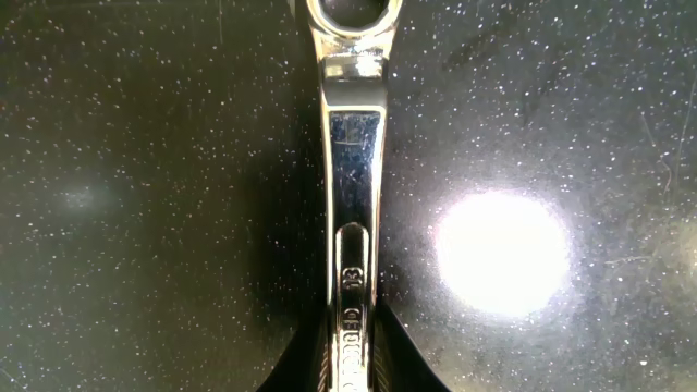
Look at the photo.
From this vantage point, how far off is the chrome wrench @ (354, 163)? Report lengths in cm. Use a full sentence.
The distance between the lens and the chrome wrench @ (354, 163) is 8.2 cm.
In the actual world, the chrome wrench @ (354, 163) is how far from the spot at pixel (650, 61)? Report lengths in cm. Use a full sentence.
Measured point to point, the chrome wrench @ (354, 163) and the spot at pixel (650, 61) are 8.0 cm apart.
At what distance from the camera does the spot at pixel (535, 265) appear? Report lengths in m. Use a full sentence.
From the lens, the spot at pixel (535, 265) is about 0.098 m away.
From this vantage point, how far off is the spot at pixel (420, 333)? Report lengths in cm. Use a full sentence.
The z-distance from the camera to the spot at pixel (420, 333) is 10.1 cm.
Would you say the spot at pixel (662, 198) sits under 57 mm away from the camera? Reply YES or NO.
NO.
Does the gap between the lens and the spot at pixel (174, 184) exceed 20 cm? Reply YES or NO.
NO.
